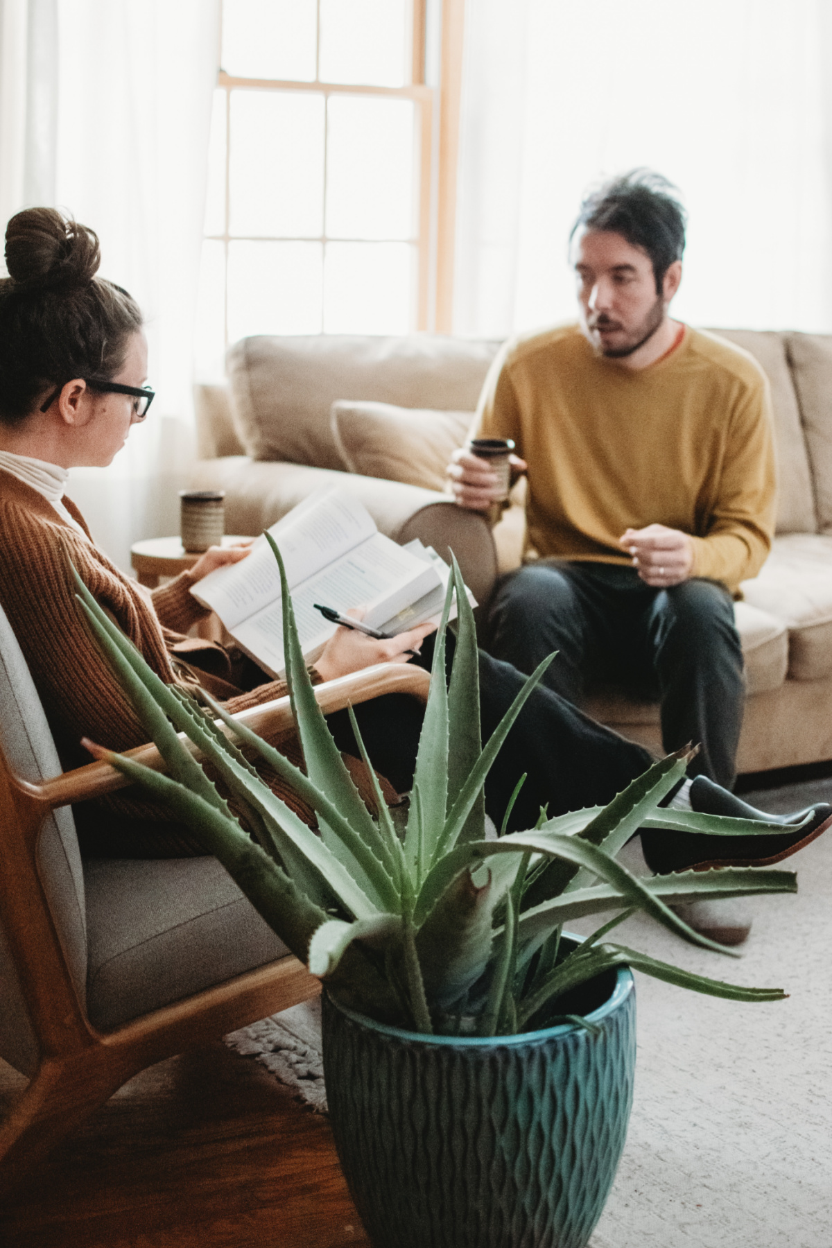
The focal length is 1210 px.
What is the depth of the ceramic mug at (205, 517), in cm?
237.5
